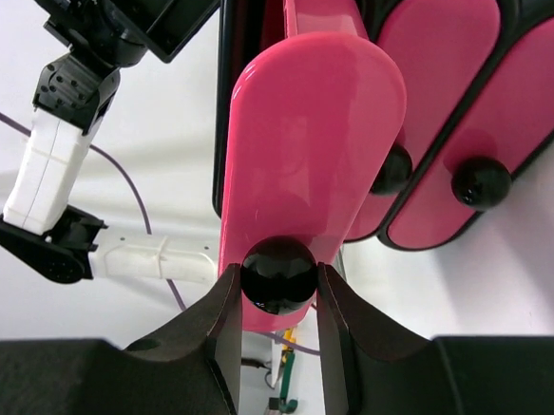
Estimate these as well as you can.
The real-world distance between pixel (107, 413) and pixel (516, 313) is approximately 9 inches.
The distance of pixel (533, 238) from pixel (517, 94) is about 3 inches.
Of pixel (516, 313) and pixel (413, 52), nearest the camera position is pixel (413, 52).
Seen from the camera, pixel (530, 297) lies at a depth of 8 inches.
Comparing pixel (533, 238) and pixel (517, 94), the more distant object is pixel (533, 238).
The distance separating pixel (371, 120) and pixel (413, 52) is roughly 3 inches.
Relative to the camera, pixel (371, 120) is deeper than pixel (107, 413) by 3 inches.
